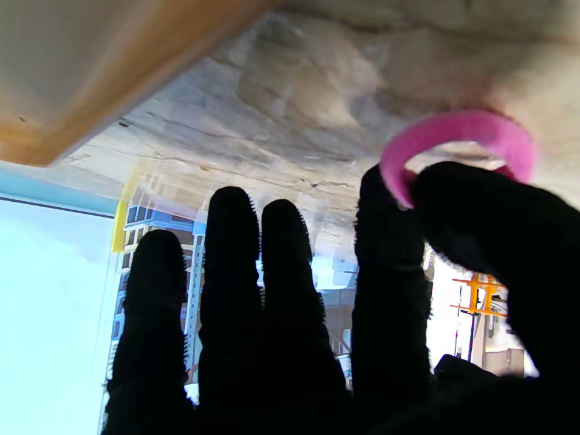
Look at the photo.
### I'm wondering how far pixel x=571, y=149 is from pixel x=105, y=307. [centimeters] Digits only.
45.6

### I'm wondering how far pixel x=341, y=66 is from pixel x=266, y=186. [centimeters] Digits only.
12.3

### I'm wondering how far pixel x=504, y=142 is from pixel x=141, y=310. [centimeters] Digits only.
11.1

### In this picture, how far from the camera is pixel x=266, y=186? [centimeters] Digits only.
19.2

